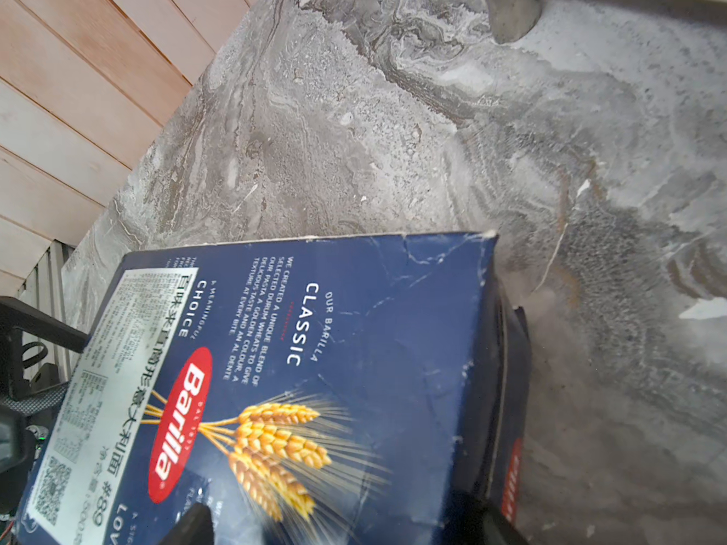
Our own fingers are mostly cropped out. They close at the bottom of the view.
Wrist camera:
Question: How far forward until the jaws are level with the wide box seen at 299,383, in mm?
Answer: I'd say 29 millimetres.

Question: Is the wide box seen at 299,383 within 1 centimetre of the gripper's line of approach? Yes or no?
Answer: No.

